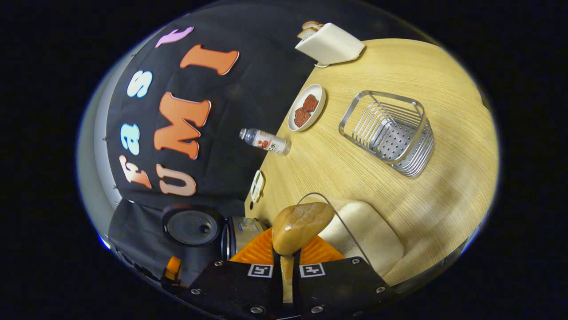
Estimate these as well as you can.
Query: which is nearer, the point at column 212, row 158 or the point at column 313, row 177
Result: the point at column 313, row 177
Query: Which is further off, the point at column 266, row 136 or the point at column 308, row 178?
Result: the point at column 266, row 136
Query: How far from the point at column 384, row 242 is the point at column 266, row 136? In mm, please.
Result: 457 millimeters
Query: quick q: the point at column 384, row 242 under 260 millimeters from the cam? (yes/no)
Result: yes
